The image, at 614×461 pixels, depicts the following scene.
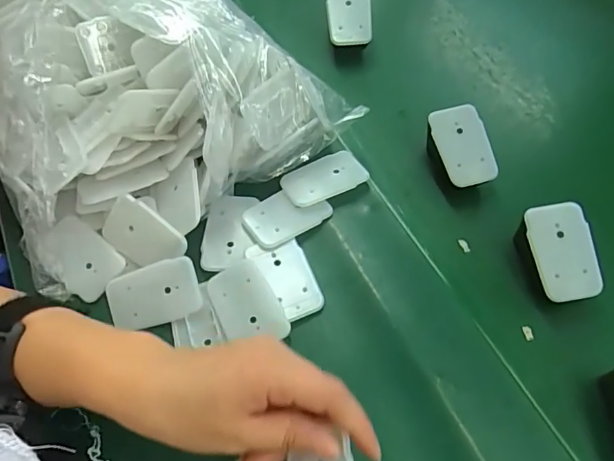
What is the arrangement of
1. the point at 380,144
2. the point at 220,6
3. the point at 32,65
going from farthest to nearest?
the point at 380,144
the point at 220,6
the point at 32,65

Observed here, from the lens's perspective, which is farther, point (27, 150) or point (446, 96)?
point (446, 96)

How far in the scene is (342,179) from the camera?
0.398 m

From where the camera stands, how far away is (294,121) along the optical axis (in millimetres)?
386

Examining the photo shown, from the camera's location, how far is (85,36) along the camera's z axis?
15.05 inches

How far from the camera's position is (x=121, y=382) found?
25.4 cm

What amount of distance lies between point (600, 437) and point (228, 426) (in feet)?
0.810

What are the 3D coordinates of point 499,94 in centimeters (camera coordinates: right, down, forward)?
(18.3, -13.0, 45.7)

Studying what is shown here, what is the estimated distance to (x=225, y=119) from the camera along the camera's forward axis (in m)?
0.355

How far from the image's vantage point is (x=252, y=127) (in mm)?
369

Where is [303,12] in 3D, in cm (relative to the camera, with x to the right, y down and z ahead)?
(-0.5, -28.5, 62.8)

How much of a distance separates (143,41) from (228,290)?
0.648 feet

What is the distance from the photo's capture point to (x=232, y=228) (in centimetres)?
38.7

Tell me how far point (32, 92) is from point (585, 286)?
41.8 centimetres

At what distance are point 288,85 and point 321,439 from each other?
0.849ft

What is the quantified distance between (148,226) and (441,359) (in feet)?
0.789

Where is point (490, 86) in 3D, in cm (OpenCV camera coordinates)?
(17.4, -13.6, 45.3)

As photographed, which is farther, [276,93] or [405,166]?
[405,166]

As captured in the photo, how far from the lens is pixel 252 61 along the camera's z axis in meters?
0.371

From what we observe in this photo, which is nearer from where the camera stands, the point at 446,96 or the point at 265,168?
the point at 265,168

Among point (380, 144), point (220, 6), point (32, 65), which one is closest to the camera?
point (32, 65)

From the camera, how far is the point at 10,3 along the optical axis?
391 mm

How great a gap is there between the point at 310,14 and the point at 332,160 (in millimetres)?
311
